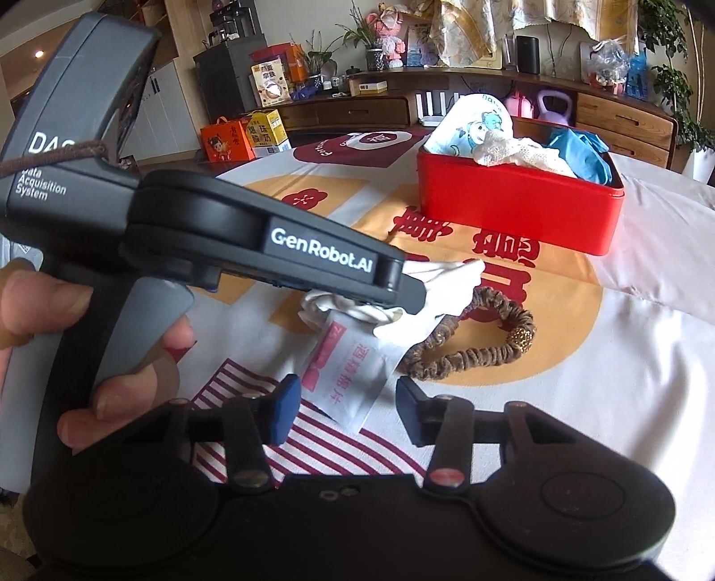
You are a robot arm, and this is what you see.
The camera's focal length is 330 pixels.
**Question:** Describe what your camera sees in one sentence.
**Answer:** A hand-held gripper is positioned over a table with a patterned tablecloth, near a small printed packet, a scrunched hair tie and an open box of cloth-like items, with a wooden cabinet and plants in the background.

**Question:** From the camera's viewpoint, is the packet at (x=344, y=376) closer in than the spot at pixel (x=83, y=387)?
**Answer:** no

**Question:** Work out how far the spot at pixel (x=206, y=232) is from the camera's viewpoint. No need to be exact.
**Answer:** Looking through the camera, the spot at pixel (x=206, y=232) is about 73 mm away.

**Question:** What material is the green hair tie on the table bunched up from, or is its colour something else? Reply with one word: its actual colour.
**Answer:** Brown

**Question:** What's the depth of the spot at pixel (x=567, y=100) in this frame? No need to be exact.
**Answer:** Judging by eye, the spot at pixel (x=567, y=100) is 1035 mm from the camera.

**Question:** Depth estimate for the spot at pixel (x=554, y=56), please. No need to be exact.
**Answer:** The image puts the spot at pixel (x=554, y=56) at a depth of 1097 mm.

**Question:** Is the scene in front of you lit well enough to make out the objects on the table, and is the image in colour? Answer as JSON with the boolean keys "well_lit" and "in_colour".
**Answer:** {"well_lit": true, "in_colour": true}

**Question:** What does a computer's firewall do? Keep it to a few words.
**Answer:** Filters network traffic

